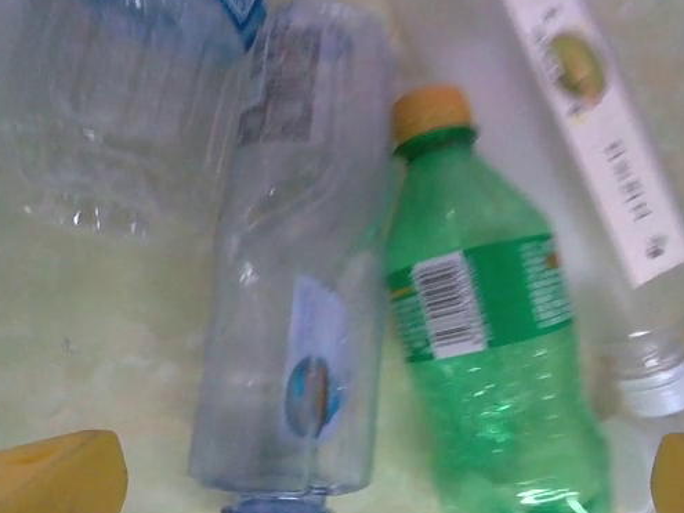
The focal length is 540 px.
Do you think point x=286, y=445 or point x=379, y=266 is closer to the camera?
point x=286, y=445
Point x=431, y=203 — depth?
around 181mm
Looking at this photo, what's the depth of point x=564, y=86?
around 187mm
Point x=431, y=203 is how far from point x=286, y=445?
around 89mm
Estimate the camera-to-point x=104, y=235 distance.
around 193mm
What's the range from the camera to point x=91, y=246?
around 191mm
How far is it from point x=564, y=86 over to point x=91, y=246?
around 174mm
